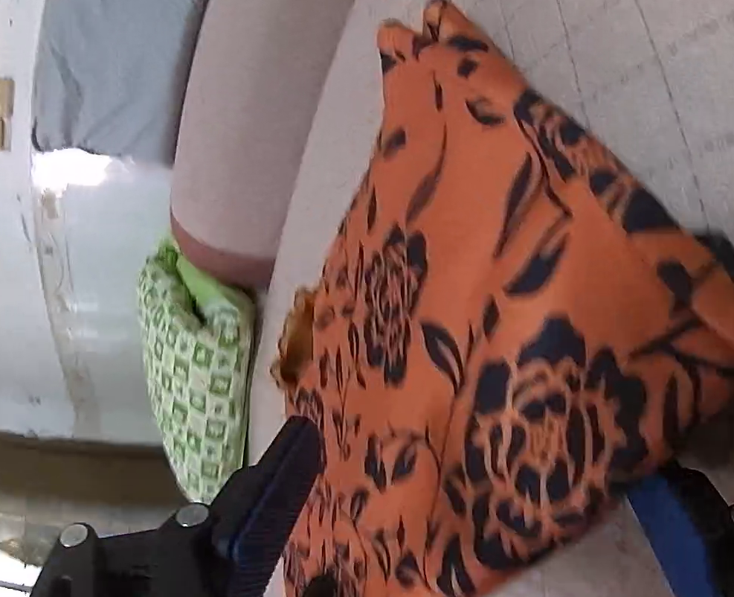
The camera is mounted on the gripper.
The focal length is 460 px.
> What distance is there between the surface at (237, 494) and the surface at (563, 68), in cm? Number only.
16.7
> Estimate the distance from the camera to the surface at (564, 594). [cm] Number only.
12.0
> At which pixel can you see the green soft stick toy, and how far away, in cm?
Green soft stick toy not found.
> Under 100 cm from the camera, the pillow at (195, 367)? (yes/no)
Yes.
